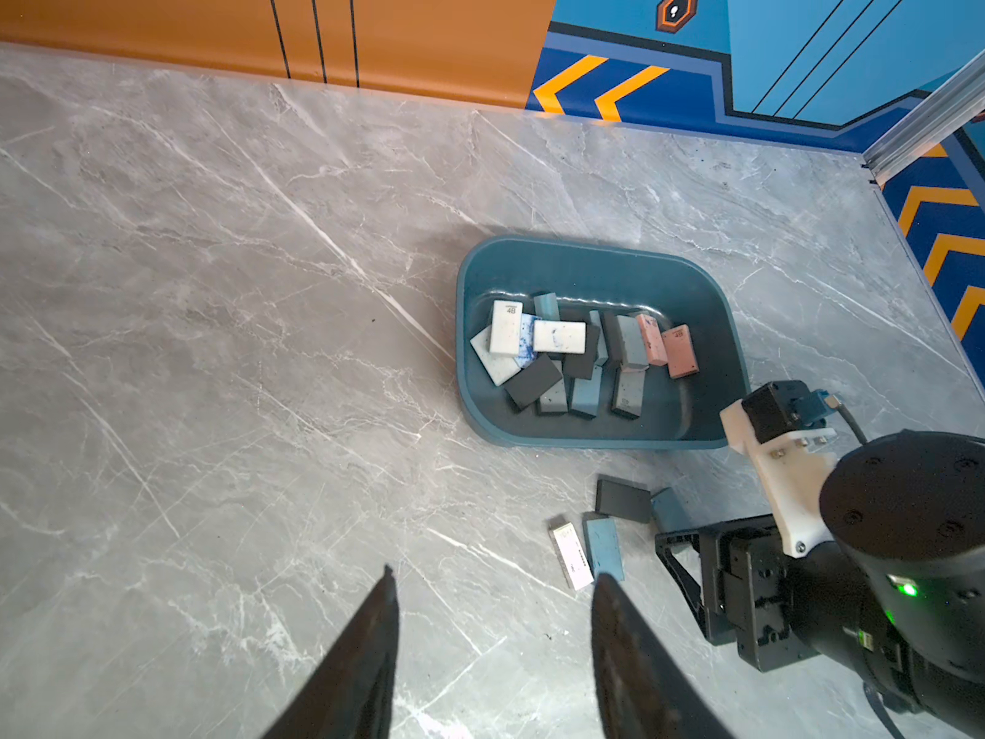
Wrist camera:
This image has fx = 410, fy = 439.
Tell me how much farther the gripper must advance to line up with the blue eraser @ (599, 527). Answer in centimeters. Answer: Something like 18cm.
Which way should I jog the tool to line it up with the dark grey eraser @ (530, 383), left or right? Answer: Pretty sure it's right.
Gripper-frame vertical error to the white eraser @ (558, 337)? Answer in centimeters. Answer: For the arm to point straight at the white eraser @ (558, 337), its up/down shift in the gripper's frame is 5cm down.
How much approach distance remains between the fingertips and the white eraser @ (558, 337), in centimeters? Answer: Around 26cm forward.
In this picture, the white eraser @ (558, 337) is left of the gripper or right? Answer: Going by the photo, right.
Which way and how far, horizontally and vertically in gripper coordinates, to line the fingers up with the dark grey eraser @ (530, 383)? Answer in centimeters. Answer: It's 3cm to the right and 8cm down in the gripper's frame.
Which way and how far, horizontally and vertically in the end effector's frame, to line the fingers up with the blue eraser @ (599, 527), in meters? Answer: The sideways and vertical offset from the gripper's axis to the blue eraser @ (599, 527) is 0.08m to the right and 0.17m down.
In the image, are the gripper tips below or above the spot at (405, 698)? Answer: The gripper tips appear above the spot at (405, 698) in the image.
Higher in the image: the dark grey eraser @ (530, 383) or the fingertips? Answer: The dark grey eraser @ (530, 383) is higher in the image.
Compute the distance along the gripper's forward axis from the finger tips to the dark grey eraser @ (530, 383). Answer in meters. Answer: 0.24m ahead.
